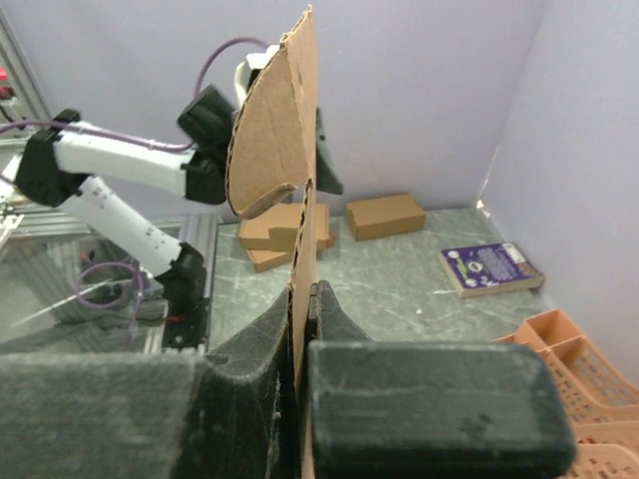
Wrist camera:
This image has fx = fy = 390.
how long is the thing, the cardboard at [373, 219]
Answer in mm.
193 millimeters
Would you mind estimating how wide the cardboard at [373, 219] is, in mm?
103 millimeters
What is the direct line distance between the cardboard at [373, 219] and the purple book at [482, 268], in mm?
278 millimeters
The cardboard at [373, 219] — depth, in mm?
968 millimeters
